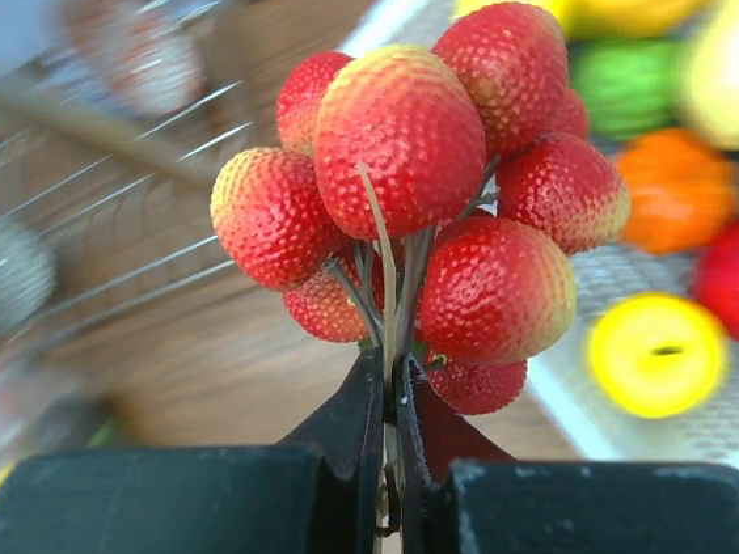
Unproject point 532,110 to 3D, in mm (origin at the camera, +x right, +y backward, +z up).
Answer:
(36, -114, 37)

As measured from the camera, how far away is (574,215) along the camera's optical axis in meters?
0.123

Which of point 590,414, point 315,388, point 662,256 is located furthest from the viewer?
point 315,388

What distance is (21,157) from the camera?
0.589m

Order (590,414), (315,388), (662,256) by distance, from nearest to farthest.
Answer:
(590,414), (662,256), (315,388)

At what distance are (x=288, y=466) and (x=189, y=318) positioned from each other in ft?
1.662

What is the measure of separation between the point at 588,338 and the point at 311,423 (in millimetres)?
268

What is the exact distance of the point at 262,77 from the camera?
0.489m

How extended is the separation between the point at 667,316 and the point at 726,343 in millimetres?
62

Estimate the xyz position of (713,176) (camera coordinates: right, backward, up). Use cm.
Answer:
(20.7, -30.0, 6.1)

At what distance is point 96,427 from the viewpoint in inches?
20.16

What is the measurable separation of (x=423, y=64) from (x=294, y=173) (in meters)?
0.039

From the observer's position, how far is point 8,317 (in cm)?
50.0

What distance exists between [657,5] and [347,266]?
26.4 centimetres

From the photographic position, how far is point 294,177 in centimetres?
12.1

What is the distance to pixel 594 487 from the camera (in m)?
0.031

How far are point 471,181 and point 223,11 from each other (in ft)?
1.607

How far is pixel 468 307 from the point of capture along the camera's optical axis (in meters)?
0.114

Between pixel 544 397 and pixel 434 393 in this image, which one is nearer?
pixel 434 393

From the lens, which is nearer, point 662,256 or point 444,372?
point 444,372

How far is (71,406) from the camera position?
54.3 cm

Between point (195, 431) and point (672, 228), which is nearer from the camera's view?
point (672, 228)

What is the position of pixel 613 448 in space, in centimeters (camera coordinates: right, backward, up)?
(13.3, -27.0, -9.4)
